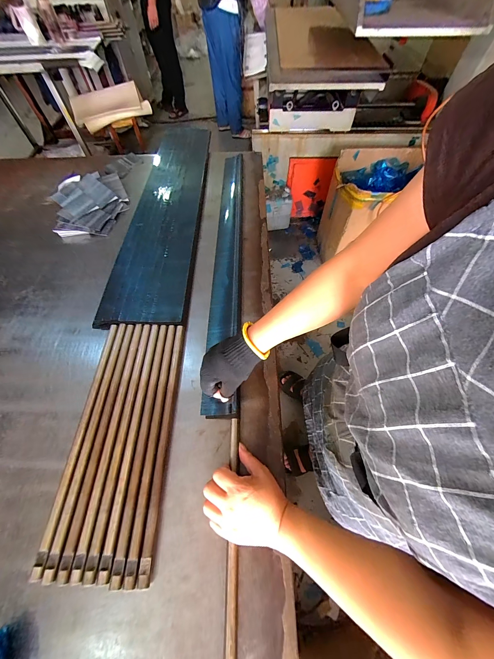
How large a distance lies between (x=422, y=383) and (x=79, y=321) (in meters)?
0.62

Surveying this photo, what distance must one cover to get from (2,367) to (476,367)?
0.72 meters

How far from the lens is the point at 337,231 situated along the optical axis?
52.90 inches

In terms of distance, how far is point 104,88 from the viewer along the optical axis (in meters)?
1.94

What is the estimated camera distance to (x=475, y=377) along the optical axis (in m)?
0.15

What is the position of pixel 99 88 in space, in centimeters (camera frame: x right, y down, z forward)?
(-114.7, -187.6, 190.6)

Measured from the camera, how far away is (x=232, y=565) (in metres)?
0.33

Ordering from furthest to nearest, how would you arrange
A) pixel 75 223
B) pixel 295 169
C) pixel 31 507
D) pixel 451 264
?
pixel 295 169 > pixel 75 223 > pixel 31 507 > pixel 451 264

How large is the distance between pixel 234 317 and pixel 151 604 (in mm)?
453

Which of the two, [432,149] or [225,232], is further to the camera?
[225,232]

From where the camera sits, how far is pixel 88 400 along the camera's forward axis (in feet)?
1.45

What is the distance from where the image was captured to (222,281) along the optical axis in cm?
58.4

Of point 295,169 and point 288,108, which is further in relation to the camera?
point 295,169

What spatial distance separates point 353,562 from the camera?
253 millimetres

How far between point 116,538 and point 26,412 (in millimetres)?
283

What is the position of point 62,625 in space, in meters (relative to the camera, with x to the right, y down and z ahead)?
(-0.237, 0.380, 0.314)

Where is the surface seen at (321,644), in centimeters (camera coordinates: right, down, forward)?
(22.4, 95.0, 73.8)

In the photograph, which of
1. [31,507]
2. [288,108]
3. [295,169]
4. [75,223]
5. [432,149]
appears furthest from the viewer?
[295,169]

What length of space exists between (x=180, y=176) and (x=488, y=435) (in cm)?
94.8

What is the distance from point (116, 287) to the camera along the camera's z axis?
559 millimetres

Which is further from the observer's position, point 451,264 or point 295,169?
point 295,169

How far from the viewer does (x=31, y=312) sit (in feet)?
1.84

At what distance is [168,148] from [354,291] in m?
0.94
